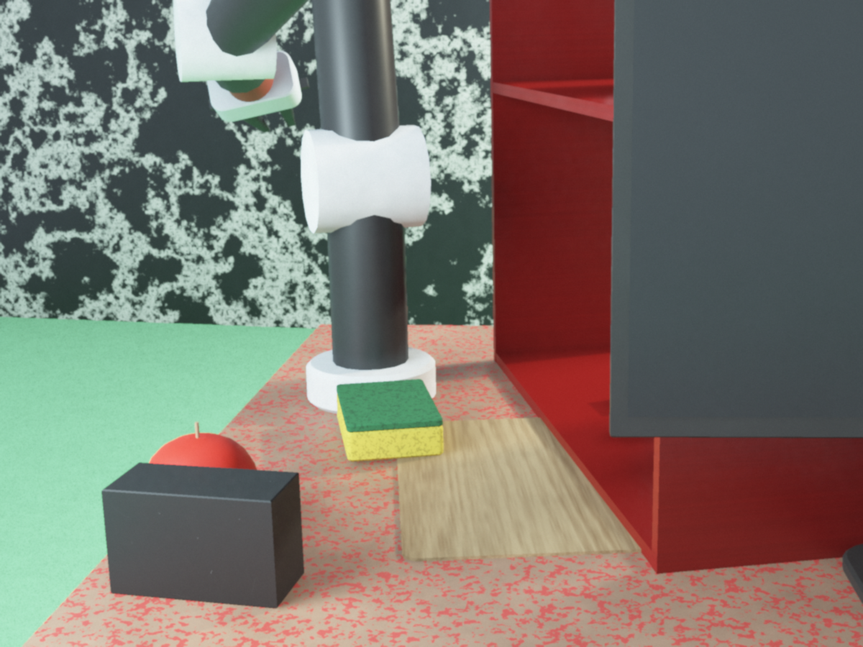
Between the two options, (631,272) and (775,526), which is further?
(775,526)

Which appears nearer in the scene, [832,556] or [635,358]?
[635,358]

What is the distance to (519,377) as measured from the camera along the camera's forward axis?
1108mm

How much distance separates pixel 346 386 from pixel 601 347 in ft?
1.01

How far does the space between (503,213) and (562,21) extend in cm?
18.7

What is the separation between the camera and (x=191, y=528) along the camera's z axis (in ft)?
2.28

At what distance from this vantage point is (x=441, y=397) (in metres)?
1.09

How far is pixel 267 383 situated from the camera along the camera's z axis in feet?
3.74

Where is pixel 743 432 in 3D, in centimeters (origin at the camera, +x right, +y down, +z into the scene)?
(16.5, 5.8, 63.9)

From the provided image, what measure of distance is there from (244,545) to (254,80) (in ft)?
2.39

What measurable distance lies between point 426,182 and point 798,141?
0.45 metres

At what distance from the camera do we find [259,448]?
0.96 metres

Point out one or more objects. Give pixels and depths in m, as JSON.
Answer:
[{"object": "sponge", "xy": [388, 420], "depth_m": 0.924}]

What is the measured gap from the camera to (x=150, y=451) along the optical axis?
3064mm

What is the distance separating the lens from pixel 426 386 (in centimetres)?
105.8

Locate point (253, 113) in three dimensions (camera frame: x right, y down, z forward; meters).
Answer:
(-0.204, -0.241, 1.389)

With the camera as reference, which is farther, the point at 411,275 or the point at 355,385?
the point at 411,275

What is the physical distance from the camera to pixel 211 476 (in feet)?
2.36
